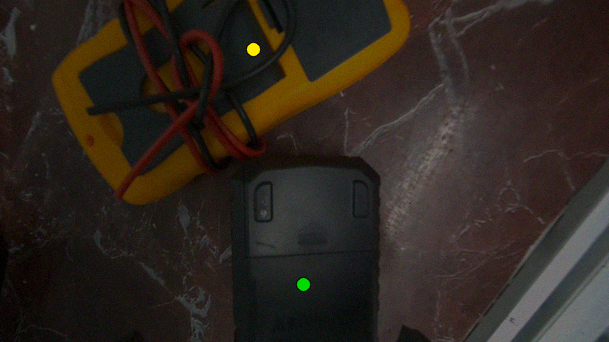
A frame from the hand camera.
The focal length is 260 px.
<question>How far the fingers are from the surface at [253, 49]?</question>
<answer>It's 4.0 inches.</answer>
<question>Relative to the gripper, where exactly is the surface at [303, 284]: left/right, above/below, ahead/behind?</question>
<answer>The surface at [303, 284] is 0.5 inches right, 0.3 inches up and 0.7 inches forward.</answer>
